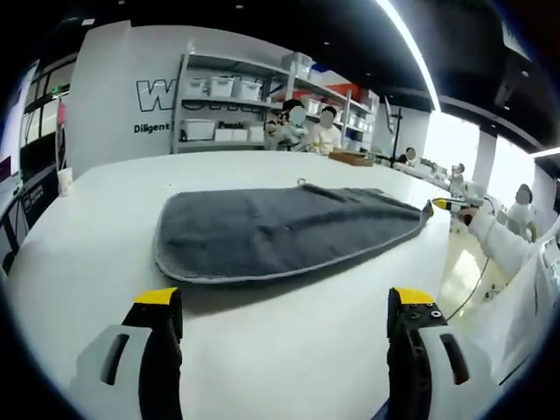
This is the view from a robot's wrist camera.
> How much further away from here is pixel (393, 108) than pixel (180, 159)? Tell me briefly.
4.019 metres behind.
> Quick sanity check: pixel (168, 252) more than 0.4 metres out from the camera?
No
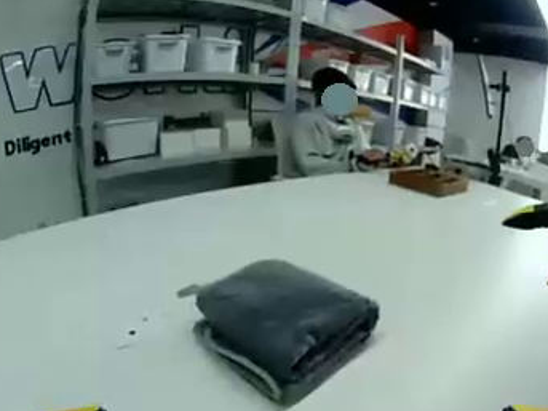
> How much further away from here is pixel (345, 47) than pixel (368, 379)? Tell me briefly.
3.174 metres behind.
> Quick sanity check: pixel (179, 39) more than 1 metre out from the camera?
Yes
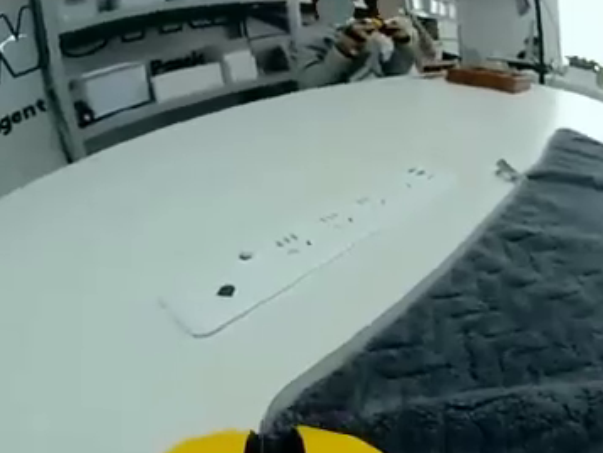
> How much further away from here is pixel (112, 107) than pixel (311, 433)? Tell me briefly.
1.634 metres behind.
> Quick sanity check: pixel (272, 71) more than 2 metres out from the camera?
Yes
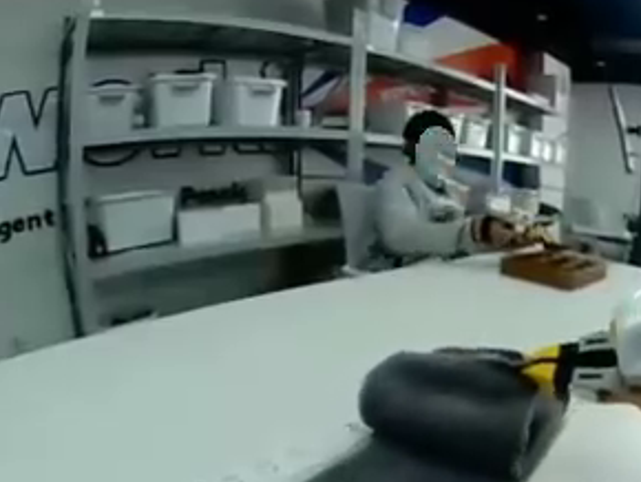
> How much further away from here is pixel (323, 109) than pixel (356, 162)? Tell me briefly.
0.623 metres behind.
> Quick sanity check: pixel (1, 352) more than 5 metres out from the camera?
No
